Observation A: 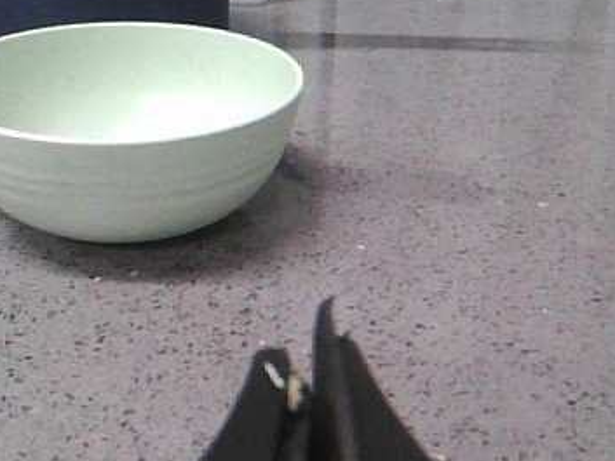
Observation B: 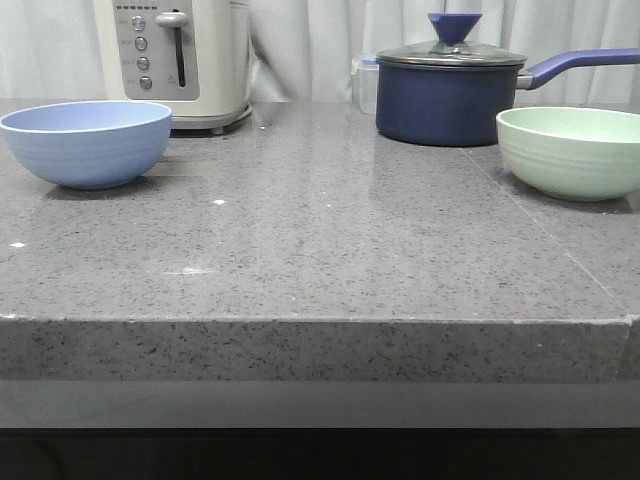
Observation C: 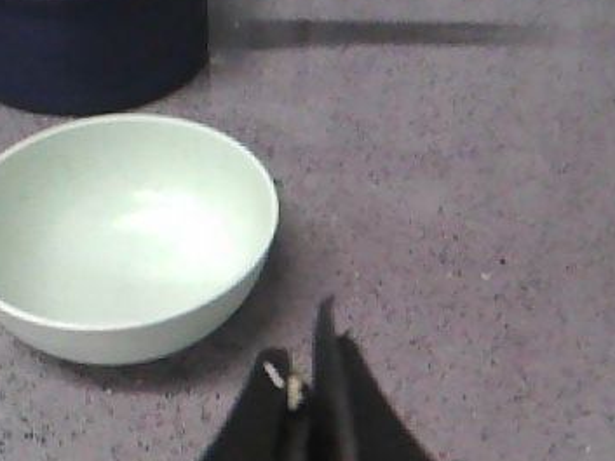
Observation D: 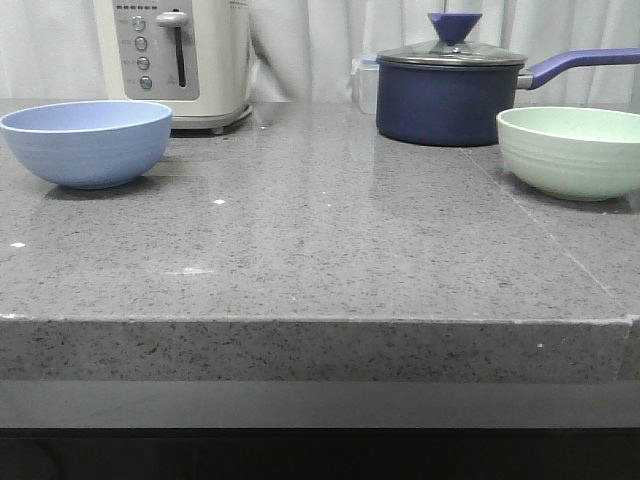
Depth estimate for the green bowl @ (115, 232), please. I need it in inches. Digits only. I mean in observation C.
16.6
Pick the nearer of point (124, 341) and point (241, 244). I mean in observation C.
point (124, 341)
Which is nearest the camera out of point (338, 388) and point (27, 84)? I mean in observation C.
point (338, 388)
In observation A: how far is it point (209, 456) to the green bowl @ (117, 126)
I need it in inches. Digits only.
12.1
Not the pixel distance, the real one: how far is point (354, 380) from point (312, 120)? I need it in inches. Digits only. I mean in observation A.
13.4
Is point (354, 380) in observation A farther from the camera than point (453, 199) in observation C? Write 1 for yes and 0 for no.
0
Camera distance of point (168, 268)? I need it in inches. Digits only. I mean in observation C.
16.3
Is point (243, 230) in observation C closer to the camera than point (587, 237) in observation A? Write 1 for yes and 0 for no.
0
